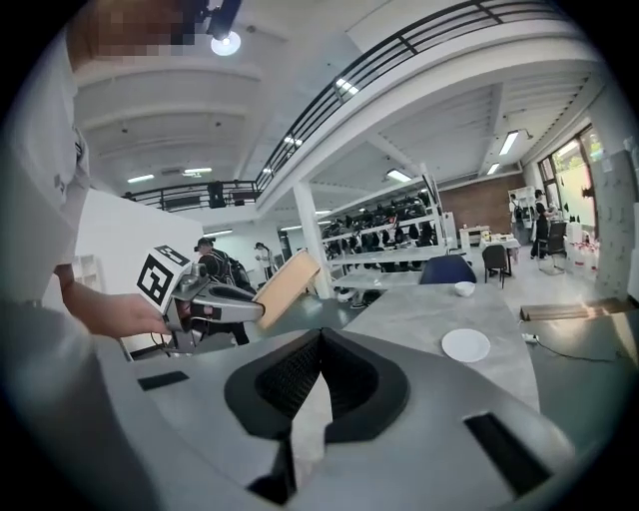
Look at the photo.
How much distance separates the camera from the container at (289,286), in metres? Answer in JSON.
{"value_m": 0.24}
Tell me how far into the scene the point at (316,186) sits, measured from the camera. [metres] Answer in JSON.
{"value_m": 3.74}
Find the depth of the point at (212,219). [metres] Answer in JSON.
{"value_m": 4.02}
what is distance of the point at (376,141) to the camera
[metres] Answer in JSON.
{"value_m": 2.03}
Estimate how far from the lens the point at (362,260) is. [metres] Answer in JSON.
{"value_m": 2.30}
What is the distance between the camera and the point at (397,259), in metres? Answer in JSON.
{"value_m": 1.84}
